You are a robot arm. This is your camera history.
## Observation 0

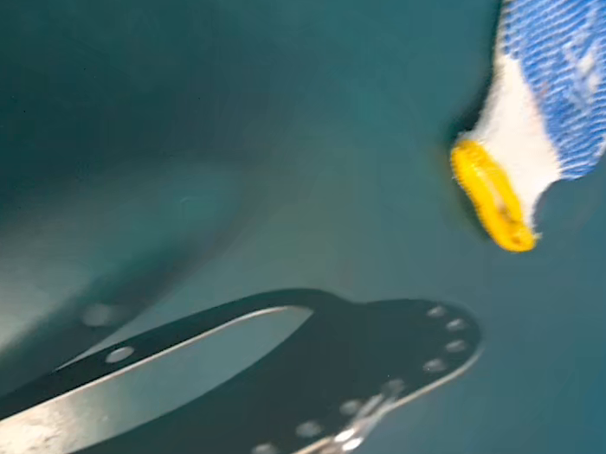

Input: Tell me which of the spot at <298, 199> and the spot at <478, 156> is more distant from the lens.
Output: the spot at <478, 156>
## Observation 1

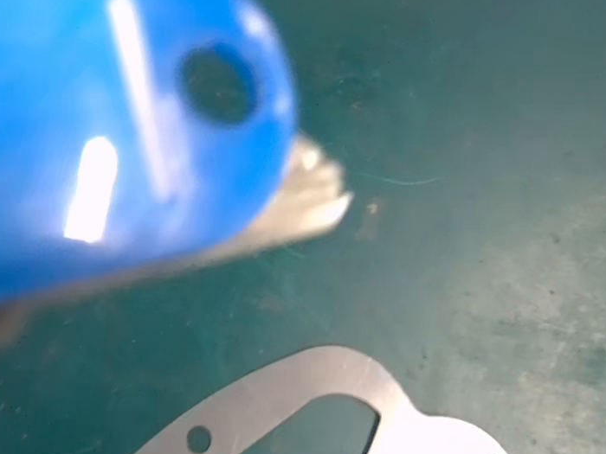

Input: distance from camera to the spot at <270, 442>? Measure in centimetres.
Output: 18.5 cm
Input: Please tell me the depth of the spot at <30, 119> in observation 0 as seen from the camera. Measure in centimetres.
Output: 14.2 cm
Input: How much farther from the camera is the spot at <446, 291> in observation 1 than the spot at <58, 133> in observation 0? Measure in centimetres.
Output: 5.2 cm
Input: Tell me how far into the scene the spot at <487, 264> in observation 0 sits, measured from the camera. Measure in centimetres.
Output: 30.8 cm
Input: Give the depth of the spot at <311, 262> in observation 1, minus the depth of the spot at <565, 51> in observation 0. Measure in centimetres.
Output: -8.6 cm
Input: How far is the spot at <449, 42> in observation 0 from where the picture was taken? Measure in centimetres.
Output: 24.7 cm
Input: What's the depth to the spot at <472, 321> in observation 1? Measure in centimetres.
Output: 19.8 cm
